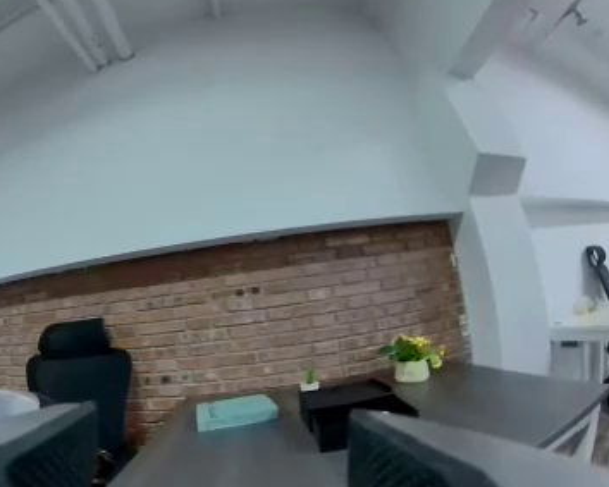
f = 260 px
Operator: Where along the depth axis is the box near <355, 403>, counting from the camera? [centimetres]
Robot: roughly 63.5 centimetres
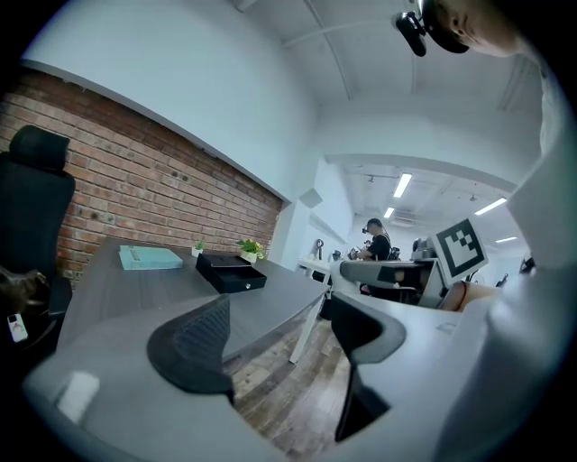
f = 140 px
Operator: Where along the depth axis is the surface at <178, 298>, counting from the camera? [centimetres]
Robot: roughly 32.0 centimetres
